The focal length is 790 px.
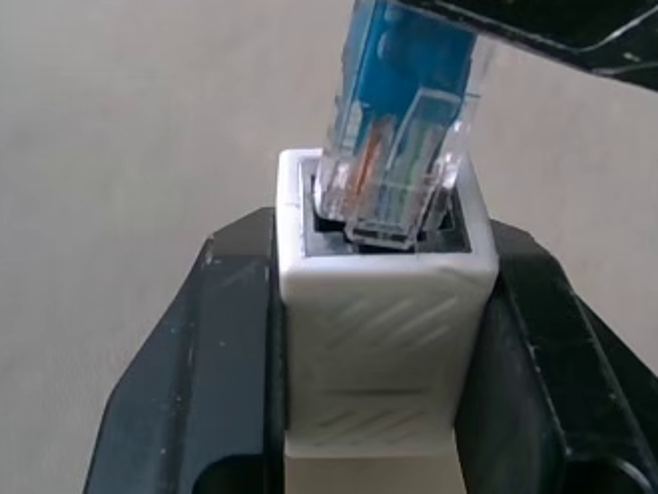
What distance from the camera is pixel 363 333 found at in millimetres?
79

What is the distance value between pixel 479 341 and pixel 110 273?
0.168 ft

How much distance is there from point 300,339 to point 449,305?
15 millimetres

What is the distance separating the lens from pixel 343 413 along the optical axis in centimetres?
8.6

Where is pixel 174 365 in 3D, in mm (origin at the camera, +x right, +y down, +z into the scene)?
(-13, 10, 68)

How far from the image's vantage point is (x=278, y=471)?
63 millimetres

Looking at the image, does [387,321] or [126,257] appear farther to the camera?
[126,257]

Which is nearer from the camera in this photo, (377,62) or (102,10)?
(377,62)

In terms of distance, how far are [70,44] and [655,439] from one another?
4.03 inches

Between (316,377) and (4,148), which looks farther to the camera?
(4,148)

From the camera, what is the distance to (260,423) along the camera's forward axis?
0.062m

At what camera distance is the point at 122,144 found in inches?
4.56

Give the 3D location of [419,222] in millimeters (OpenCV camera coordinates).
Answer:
(9, -2, 76)

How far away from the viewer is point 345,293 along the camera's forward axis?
75 millimetres

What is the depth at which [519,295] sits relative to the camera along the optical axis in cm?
7.4

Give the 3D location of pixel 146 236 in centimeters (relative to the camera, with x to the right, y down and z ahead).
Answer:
(-2.5, -0.2, 10.9)

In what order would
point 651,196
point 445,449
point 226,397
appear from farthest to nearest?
point 651,196
point 445,449
point 226,397

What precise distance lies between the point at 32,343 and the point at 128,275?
1.5 centimetres

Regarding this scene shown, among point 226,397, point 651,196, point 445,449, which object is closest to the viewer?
point 226,397

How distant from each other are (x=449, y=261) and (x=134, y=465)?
3.3 cm

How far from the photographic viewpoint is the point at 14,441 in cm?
9.3

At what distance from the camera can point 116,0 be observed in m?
0.131

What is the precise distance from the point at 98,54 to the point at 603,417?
0.312 ft
